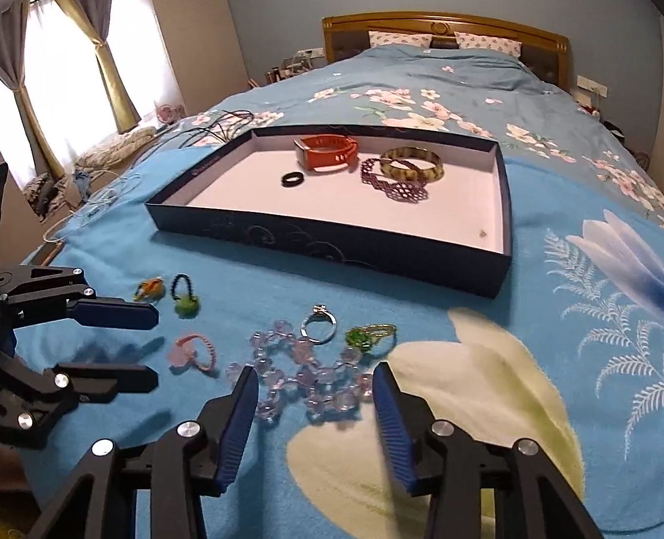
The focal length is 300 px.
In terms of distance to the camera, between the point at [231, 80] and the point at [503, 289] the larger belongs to the point at [231, 80].
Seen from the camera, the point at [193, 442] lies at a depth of 6 cm.
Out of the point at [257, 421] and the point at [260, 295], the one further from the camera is the point at [260, 295].
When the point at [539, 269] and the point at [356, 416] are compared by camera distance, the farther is the point at [539, 269].
